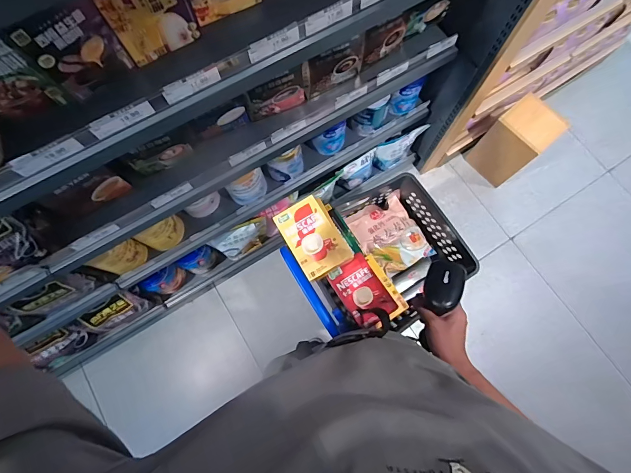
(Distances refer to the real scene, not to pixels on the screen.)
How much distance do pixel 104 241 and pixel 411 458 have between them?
0.847 metres

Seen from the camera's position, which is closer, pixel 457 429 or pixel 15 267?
pixel 457 429

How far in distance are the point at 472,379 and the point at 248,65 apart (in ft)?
2.093

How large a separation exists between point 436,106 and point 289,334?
1060 mm

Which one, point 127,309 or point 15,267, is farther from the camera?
point 127,309

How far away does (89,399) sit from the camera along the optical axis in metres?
1.408

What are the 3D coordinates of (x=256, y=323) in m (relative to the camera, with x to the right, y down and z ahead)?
(-0.244, 0.355, 1.523)

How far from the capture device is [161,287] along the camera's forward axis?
1289 mm

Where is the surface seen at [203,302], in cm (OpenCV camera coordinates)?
(-46.3, 27.3, 153.5)

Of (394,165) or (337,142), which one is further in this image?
(394,165)

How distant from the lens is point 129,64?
2.043ft

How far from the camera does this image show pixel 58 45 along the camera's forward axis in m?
0.522

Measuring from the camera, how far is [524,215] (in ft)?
5.244

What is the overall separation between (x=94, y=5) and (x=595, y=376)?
1843mm

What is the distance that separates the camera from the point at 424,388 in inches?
16.08

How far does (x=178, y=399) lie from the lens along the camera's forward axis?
4.891ft

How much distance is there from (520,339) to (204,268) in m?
1.320

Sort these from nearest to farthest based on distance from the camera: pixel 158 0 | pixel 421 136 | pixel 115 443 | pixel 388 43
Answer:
1. pixel 115 443
2. pixel 158 0
3. pixel 388 43
4. pixel 421 136

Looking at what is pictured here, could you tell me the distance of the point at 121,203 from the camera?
2.964ft

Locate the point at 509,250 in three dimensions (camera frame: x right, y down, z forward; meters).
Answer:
(0.835, 0.056, 1.557)

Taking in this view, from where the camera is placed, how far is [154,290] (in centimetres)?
132.7

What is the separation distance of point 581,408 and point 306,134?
1.453 m

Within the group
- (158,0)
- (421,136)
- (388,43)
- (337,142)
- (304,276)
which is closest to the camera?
(158,0)
